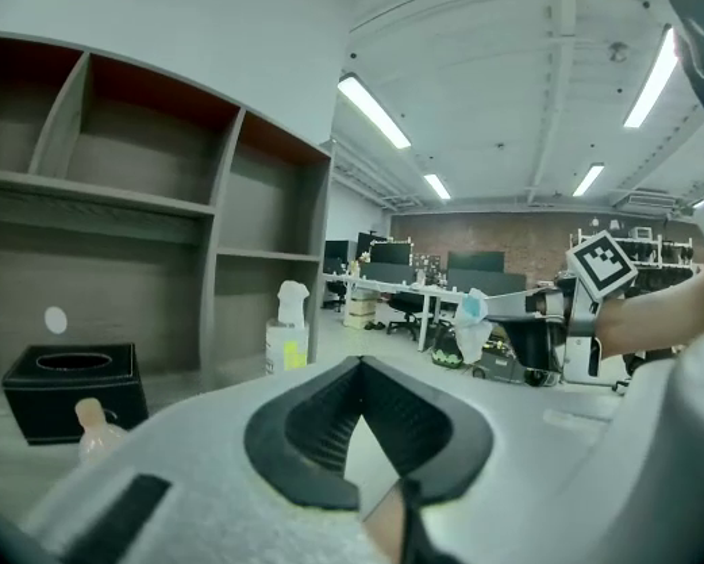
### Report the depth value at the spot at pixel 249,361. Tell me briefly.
About 0.49 m from the camera.

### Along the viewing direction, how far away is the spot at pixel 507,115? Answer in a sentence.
It's 1.59 m away.

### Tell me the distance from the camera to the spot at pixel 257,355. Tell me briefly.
Close to 0.52 m.

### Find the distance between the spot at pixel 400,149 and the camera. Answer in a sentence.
It's about 2.64 m away.

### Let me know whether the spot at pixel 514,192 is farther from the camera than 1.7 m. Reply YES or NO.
YES

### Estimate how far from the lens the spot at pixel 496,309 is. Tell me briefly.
Close to 0.22 m.

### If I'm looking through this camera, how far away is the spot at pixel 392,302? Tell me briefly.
About 2.84 m.

